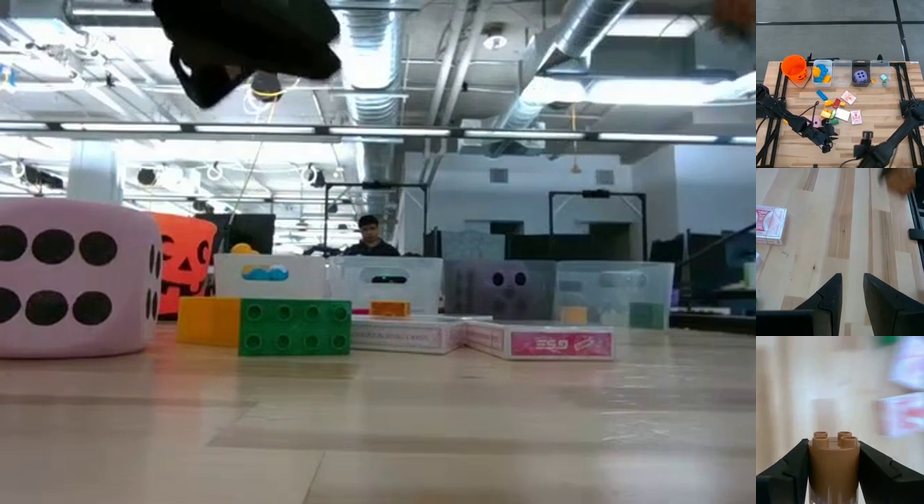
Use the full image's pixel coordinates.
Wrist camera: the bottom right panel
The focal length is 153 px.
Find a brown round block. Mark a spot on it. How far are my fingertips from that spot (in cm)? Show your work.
Where the fingertips would meet: at (833, 446), depth ≈ 10.9 cm
Brown round block: at (835, 464), depth ≈ 7.9 cm
Forward = object depth - fingertip depth = 7.9 - 10.9 = -3.0 cm
Right of the fingertips ≈ -0.2 cm
Down from the fingertips ≈ 0.4 cm
Straight-line distance = √(forward² + right² + down²) = √((-3.0)² + (-0.2)² + 0.4²) = 3.0 cm
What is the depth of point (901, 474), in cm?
6.0
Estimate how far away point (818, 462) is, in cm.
8.1
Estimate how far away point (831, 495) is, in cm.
8.0
